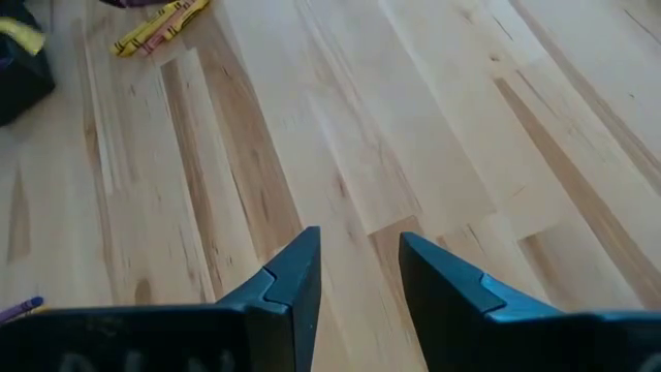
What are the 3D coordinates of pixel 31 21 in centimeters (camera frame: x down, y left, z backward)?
(-20.8, 38.8, -42.3)

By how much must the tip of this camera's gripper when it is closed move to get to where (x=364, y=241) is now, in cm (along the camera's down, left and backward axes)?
(2.3, -1.0, -13.9)

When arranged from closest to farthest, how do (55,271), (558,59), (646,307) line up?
(646,307) < (558,59) < (55,271)

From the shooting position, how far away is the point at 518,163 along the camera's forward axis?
23.4 cm

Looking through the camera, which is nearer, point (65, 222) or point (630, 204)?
point (630, 204)

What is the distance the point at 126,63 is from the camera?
363mm

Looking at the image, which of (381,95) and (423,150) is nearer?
(423,150)

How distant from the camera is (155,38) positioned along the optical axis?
355mm

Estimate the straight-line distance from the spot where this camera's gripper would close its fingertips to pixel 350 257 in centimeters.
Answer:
14.3

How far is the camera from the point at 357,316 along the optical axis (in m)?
0.236

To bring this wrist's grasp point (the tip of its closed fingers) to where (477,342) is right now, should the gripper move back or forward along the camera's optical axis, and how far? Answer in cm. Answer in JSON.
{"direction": "back", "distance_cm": 4.8}

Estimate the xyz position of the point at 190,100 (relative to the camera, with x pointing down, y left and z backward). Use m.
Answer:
(-0.083, 0.143, -0.326)

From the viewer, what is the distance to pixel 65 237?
0.323m

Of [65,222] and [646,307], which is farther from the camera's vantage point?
[65,222]

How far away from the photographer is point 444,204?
0.240m

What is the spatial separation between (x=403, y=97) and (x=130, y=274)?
0.279m

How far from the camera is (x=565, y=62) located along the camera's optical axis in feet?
0.796

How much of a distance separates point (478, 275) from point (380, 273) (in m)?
0.169

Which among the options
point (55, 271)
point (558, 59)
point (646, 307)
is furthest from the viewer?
point (55, 271)

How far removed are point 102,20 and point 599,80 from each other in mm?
504

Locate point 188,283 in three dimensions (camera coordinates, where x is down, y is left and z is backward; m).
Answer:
(0.081, 0.122, -0.276)

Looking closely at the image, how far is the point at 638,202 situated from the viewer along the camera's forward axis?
209mm

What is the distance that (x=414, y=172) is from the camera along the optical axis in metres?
0.251

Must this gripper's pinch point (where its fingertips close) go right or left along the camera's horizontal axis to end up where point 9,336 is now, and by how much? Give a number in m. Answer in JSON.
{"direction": "left", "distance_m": 0.046}

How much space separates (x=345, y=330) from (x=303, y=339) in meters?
0.176

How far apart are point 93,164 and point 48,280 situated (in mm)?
116

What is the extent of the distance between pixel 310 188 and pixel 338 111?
2.73 inches
